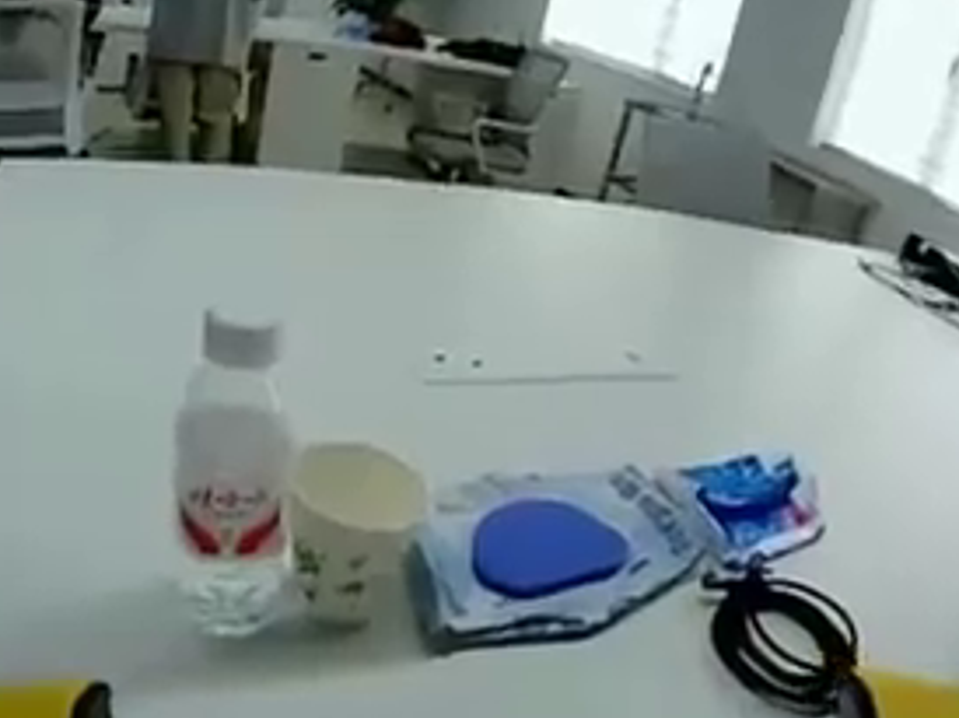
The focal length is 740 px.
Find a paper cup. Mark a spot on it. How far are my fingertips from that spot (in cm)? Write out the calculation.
Where the fingertips would meet: at (459, 648), depth ≈ 12.4 cm
Paper cup: at (355, 495), depth ≈ 35.4 cm
Forward = object depth - fingertip depth = 35.4 - 12.4 = 23.0 cm
Right of the fingertips ≈ -5.5 cm
Down from the fingertips ≈ 1.4 cm
Straight-line distance = √(forward² + right² + down²) = √(23.0² + (-5.5)² + 1.4²) = 23.7 cm
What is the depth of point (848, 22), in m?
2.58
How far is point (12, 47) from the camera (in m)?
1.80
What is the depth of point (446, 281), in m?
0.83
